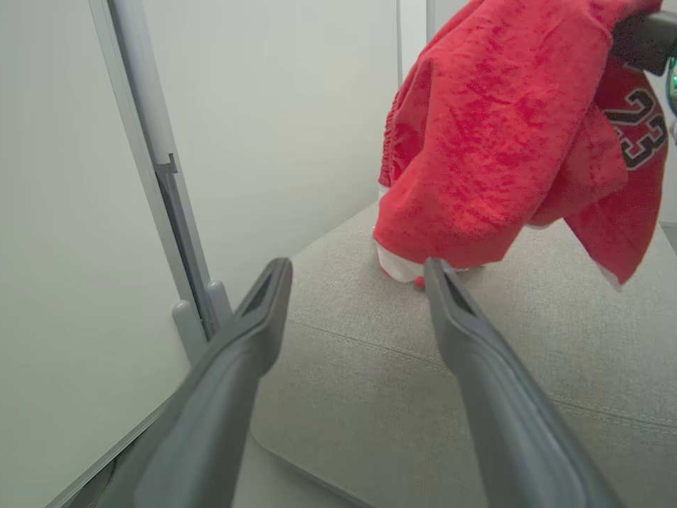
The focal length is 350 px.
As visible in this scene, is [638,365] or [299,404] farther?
[299,404]

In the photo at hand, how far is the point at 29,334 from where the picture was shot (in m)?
0.48

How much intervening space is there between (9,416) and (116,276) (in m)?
0.22

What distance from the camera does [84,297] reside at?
1.746 feet

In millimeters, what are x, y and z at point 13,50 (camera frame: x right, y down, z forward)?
(-389, -243, 413)

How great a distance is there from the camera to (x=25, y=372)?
47.8cm

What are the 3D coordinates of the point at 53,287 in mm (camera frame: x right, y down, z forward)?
(-388, 46, 493)

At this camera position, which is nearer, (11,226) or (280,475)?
(11,226)

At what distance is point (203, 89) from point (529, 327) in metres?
0.65

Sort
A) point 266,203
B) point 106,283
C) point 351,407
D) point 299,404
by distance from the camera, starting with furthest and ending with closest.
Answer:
point 266,203
point 106,283
point 299,404
point 351,407

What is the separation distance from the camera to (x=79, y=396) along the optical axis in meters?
0.54

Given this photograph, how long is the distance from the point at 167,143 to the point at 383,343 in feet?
1.65

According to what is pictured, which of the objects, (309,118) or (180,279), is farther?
(309,118)

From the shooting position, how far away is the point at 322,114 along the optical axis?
96.1 cm

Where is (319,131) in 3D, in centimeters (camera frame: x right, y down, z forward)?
(-5.2, -34.2, 96.2)

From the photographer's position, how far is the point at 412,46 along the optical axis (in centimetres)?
115.8

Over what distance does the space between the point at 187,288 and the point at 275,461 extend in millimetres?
353

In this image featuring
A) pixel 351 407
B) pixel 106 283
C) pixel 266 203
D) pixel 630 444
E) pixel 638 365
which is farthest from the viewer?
pixel 266 203

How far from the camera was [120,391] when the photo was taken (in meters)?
0.60

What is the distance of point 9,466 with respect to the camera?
18.61 inches

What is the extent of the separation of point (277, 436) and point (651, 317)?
1.500 feet

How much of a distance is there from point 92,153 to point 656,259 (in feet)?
2.50

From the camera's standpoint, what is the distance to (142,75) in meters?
0.55
